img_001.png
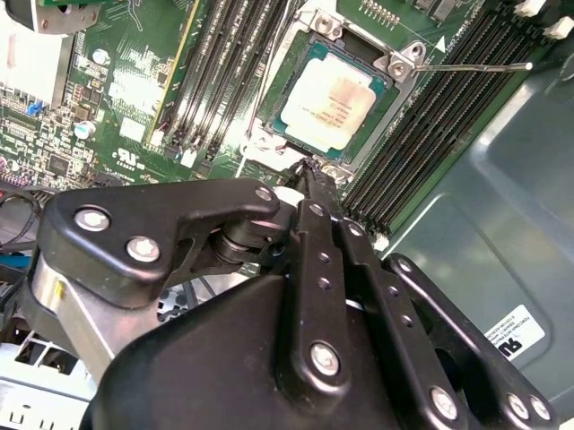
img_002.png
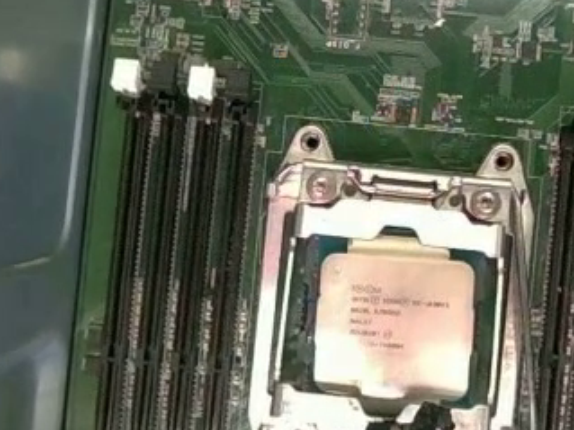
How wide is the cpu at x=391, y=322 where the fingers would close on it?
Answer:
1.7 in
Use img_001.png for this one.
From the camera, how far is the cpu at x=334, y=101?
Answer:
7.7 in
